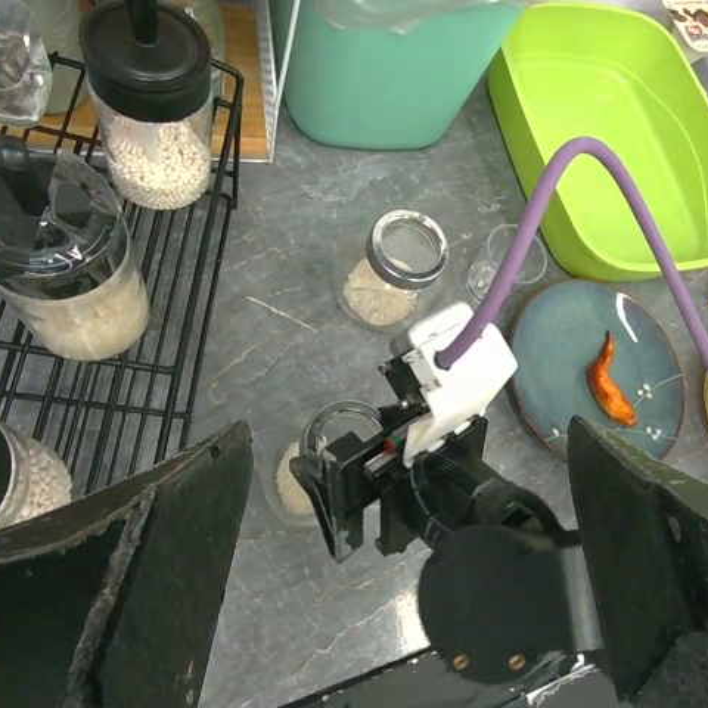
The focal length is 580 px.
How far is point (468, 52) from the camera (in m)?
0.508
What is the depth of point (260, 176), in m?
0.572
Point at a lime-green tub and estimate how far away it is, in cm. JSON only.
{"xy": [578, 70], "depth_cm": 75.9}
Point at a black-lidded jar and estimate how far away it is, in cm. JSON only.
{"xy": [146, 52], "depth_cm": 28.6}
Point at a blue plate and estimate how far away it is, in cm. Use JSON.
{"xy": [562, 325], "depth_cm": 62.9}
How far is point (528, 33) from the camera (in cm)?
69.7
